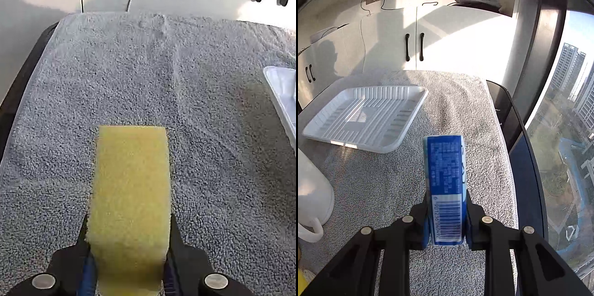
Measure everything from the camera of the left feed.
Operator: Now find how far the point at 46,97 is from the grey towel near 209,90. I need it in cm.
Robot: about 17.5 cm
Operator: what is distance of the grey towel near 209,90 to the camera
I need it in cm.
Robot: about 32.3 cm
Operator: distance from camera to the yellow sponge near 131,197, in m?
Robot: about 0.099 m
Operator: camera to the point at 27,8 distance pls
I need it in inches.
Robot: about 20.6 in
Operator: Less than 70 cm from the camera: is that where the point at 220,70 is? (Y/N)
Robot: Y
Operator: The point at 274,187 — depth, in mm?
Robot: about 235 mm
